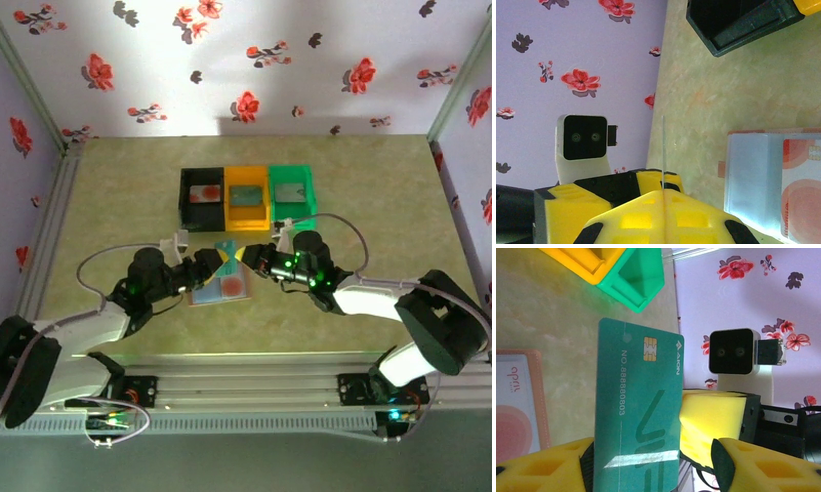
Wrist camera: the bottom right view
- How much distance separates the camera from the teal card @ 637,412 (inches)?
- 3.6 in
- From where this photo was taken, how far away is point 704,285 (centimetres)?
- 76.8 cm
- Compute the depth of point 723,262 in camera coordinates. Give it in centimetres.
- 74.8 cm
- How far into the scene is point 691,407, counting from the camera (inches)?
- 4.6 in
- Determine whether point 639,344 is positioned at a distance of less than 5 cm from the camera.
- no
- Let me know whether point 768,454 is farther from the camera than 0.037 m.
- yes
